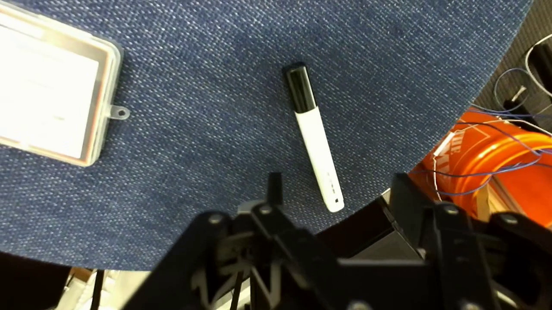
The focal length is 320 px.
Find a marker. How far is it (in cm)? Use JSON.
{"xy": [315, 141], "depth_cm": 25.8}
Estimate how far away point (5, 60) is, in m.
0.196
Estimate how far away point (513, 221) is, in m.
0.114
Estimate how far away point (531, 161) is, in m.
0.866
